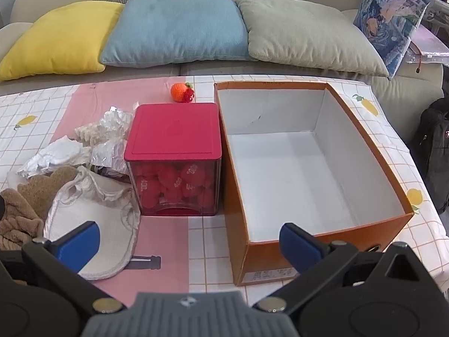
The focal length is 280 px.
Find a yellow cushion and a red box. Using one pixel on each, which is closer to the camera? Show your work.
Yellow cushion: at (65, 42), depth ≈ 72.3 cm
Red box: at (172, 154), depth ≈ 32.9 cm
Depths: 32.9 < 72.3
Answer: red box
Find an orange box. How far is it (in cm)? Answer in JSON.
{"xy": [299, 160], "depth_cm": 47.1}
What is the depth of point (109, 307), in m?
0.05
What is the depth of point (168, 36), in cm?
70.4
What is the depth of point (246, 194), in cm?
42.5
